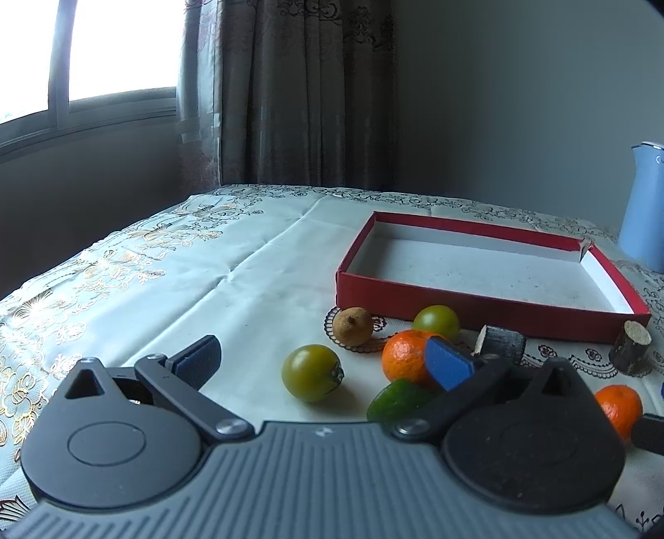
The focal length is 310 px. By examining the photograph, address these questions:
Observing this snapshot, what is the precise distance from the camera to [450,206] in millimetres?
554

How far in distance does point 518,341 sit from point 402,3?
149.2cm

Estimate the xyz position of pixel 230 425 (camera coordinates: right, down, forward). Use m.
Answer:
(-0.022, 0.037, 0.062)

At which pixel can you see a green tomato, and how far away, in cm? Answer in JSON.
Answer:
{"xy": [313, 373], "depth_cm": 16.1}

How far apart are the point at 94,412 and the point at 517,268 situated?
395mm

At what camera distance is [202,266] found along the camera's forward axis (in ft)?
1.078

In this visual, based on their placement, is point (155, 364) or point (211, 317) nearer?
point (155, 364)

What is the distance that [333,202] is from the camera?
0.553 metres

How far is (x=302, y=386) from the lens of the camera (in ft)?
0.528

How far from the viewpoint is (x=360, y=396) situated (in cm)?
17.4

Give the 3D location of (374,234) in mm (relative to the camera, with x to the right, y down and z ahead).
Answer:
(66, -37, 397)

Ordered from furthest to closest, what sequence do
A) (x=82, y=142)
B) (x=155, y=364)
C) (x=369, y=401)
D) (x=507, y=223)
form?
(x=82, y=142) > (x=507, y=223) > (x=369, y=401) > (x=155, y=364)

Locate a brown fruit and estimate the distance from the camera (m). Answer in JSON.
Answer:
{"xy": [353, 326], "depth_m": 0.208}

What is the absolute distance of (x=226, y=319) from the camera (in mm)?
243

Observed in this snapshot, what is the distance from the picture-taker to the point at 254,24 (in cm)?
63.4

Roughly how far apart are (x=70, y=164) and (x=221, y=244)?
605 mm

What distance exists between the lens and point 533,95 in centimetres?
83.7

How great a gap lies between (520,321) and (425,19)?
137.1 cm

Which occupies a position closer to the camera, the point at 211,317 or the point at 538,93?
the point at 211,317

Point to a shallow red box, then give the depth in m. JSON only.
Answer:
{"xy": [477, 307], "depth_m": 0.213}

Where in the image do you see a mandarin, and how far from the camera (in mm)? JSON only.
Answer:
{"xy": [404, 358], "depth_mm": 165}
